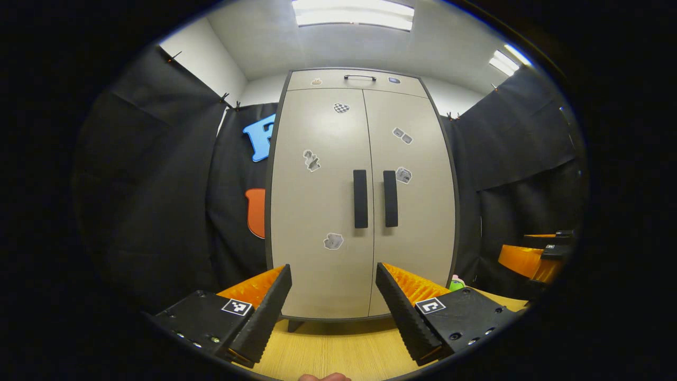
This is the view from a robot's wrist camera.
The distance from the camera to the shoe cabinet seen at (362, 196) comes out to 35.4 cm.
The distance from the camera to the spot at (310, 132) comes out to 40.4 cm.
The distance from the camera to the spot at (208, 232) comes out to 66.6 cm.
The distance from the camera to the spot at (464, 123) comes out to 93.9 cm.
The distance from the camera to the spot at (232, 156) comes out to 79.1 cm.
The distance from the camera to the spot at (353, 272) comes out to 35.8 cm.
The spot at (464, 105) is at a depth of 147.1 cm.
